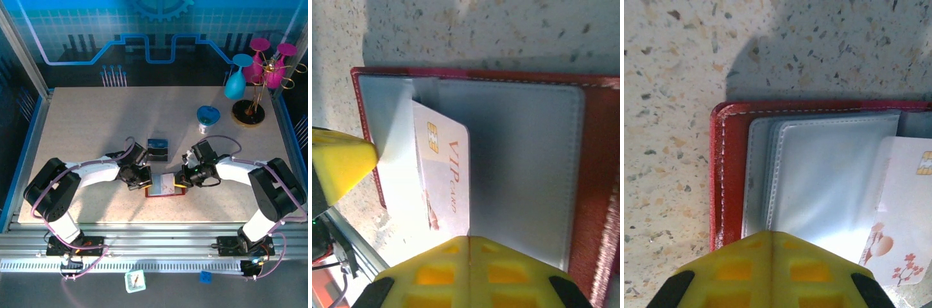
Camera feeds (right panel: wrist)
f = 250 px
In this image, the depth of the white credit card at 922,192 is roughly 4.6 inches.
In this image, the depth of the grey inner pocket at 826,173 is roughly 3.6 inches.
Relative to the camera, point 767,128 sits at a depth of 3.0 inches.
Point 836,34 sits 3.3 inches from the camera.
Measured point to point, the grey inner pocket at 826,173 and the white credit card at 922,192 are 2.2 inches apart.
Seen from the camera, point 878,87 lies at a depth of 4.1 inches.
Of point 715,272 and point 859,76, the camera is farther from point 859,76.
